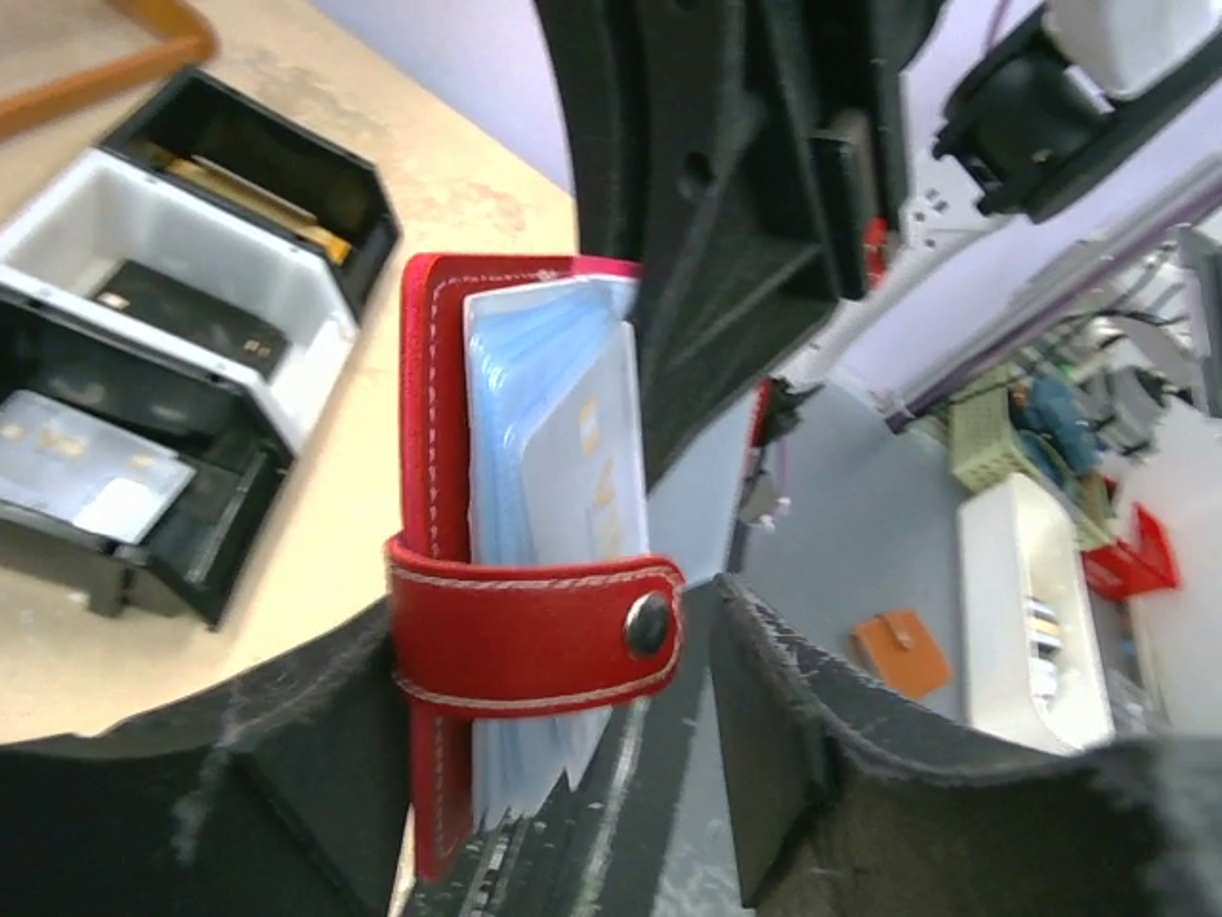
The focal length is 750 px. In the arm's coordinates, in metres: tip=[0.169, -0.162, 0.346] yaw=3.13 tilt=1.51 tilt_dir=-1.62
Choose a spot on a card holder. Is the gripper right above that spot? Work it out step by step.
Card holder: at (493, 640)
Spot straight below the gripper: (278, 866)
Offset right in the picture ≈ -0.026 m (measured in the arm's xy plane; from this camera angle, the point appears right of the landing spot)
Offset up in the picture ≈ -0.027 m (measured in the arm's xy plane; from this camera angle, the point appears above the landing spot)
Picture right, in the arm's axes = (cos(yaw), sin(yaw)) = (cos(3.13), sin(3.13)) = (-1.000, 0.012)
Picture up, in the arm's axes = (-sin(yaw), cos(yaw)) = (-0.012, -1.000)
Move = offset right × picture right + offset up × picture up = -0.026 × (-1.000, 0.012) + (-0.027) × (-0.012, -1.000) = (0.026, 0.027) m
Target = tip + move = (0.169, -0.162) + (0.026, 0.027) = (0.195, -0.135) m
Distance to move = √(0.026² + 0.027²) = 0.037 m
Lined up (within 0.02 m)? 0.037 ≥ 0.02, so no
